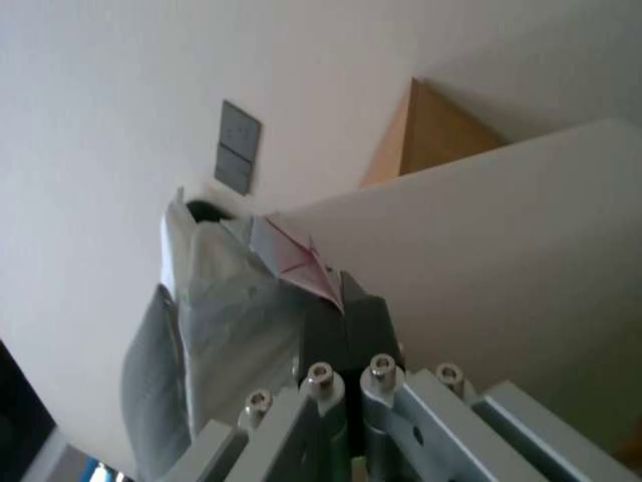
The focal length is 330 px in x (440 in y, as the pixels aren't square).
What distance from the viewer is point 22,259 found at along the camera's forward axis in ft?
4.68

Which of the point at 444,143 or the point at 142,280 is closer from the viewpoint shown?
the point at 444,143

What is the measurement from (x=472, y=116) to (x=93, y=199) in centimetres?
109.1

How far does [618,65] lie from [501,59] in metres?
0.16

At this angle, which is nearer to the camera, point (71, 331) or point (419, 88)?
point (419, 88)

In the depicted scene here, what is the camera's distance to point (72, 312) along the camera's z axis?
5.236 feet

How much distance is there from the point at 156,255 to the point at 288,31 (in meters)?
0.79

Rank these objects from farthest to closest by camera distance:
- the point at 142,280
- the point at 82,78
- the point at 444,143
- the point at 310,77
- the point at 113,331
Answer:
the point at 113,331
the point at 142,280
the point at 82,78
the point at 310,77
the point at 444,143

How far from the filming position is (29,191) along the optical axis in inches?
43.79

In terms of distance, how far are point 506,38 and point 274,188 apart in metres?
0.51

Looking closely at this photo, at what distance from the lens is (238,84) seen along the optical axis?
666 millimetres

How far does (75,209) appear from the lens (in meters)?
1.09

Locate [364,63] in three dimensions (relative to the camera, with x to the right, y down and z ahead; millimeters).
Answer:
(77, -236, 569)

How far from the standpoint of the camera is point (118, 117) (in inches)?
31.87

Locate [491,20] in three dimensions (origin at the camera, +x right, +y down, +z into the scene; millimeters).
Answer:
(255, -250, 481)

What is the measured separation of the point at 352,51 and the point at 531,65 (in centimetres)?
28.4

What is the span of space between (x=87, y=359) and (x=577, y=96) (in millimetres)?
2356

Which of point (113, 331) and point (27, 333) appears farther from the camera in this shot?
point (27, 333)

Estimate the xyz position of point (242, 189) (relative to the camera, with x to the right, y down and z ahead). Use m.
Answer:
(-0.197, -0.101, 0.814)

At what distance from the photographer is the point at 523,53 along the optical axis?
491 mm

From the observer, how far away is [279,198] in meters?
0.80

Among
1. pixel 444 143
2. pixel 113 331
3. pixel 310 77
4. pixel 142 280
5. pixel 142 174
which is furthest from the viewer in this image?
pixel 113 331

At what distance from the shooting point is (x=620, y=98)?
1.598 ft
